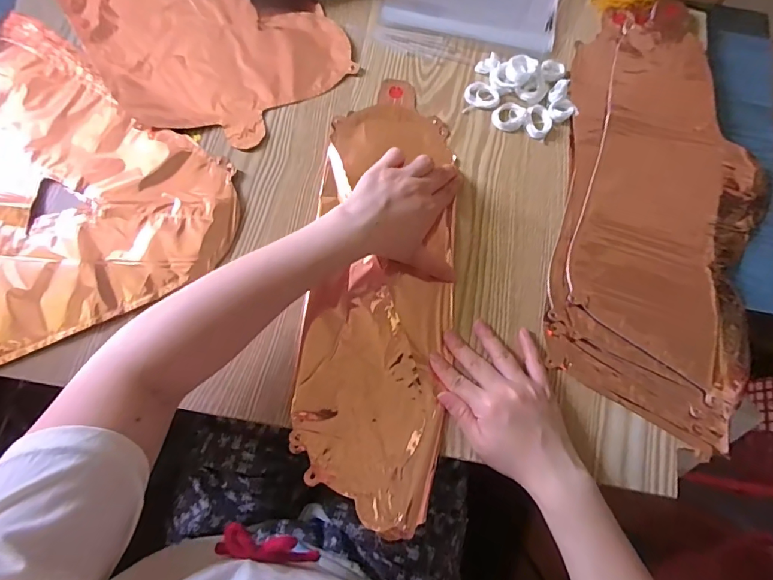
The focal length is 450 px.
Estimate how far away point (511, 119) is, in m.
0.485
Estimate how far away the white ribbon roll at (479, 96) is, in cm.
49.2
